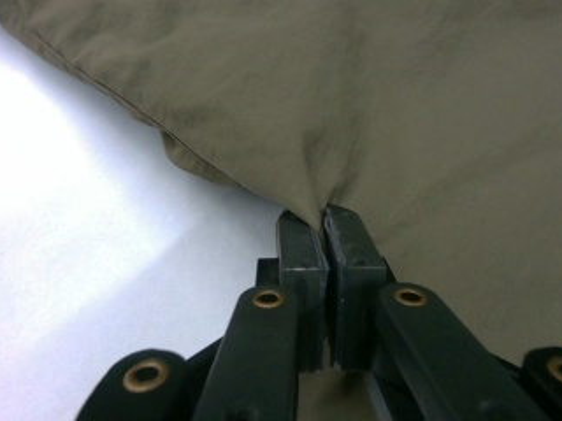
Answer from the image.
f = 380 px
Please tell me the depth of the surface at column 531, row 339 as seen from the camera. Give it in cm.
12.3 cm.
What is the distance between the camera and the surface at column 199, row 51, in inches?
5.4 in.
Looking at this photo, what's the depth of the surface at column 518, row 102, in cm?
17.1 cm.
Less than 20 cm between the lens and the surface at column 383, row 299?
Yes.
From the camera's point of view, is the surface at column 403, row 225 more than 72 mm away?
Yes.
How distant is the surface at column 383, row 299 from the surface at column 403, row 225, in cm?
7.2 cm.
